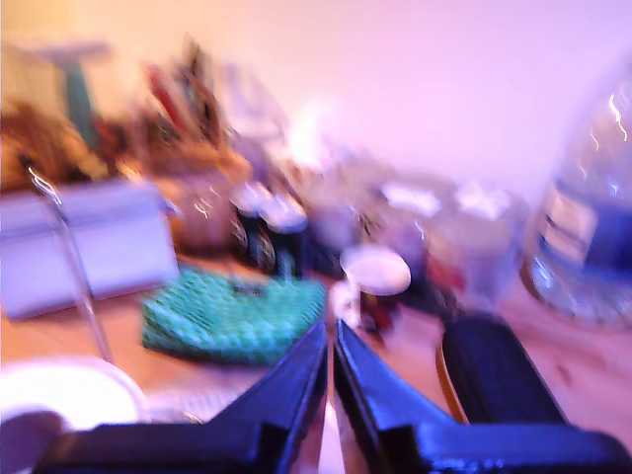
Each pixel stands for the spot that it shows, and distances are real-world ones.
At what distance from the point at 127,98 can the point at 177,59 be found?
0.189 metres

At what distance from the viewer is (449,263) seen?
1.834 ft

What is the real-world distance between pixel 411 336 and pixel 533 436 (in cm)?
54.0

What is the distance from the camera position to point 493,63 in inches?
25.47

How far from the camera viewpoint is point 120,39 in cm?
100.0

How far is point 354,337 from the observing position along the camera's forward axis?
0.116 metres

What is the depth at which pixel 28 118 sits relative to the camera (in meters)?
0.952

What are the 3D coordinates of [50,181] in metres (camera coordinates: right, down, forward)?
(-0.588, -0.126, 0.971)

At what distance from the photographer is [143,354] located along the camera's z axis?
54.5 centimetres

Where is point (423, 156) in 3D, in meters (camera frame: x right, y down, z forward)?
(0.170, -0.141, 0.758)

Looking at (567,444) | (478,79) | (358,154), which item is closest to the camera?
(567,444)

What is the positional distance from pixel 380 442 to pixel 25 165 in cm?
131.5

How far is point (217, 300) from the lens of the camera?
605 mm

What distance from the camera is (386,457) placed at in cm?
6.9

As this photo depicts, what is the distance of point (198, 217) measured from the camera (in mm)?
693

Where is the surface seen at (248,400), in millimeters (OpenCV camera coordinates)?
(-14, 31, 86)

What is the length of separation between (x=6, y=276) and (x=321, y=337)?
0.625 metres

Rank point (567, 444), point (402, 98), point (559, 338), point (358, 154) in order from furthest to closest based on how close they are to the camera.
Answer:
1. point (358, 154)
2. point (402, 98)
3. point (559, 338)
4. point (567, 444)

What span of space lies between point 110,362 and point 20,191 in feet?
1.958

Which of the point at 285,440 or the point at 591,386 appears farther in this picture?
the point at 591,386

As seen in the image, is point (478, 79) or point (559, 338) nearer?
point (559, 338)

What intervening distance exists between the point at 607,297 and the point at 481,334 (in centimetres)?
19.4

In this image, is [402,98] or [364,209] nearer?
[364,209]
